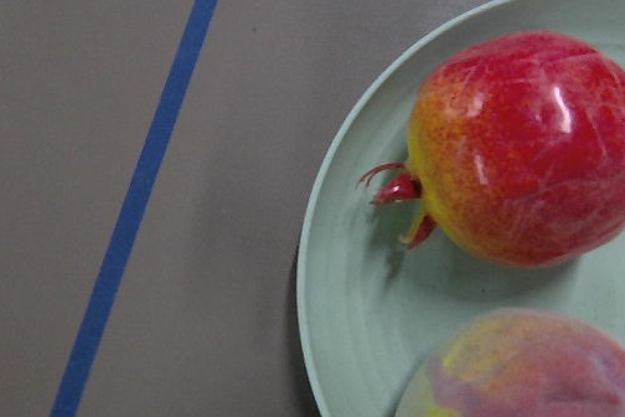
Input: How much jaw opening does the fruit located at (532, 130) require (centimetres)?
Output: 7.6 cm
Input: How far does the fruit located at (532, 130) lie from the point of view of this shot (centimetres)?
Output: 16.2 cm
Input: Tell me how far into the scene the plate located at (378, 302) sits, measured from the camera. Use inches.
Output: 8.7 in
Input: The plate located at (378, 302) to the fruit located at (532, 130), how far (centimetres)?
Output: 9.3 cm
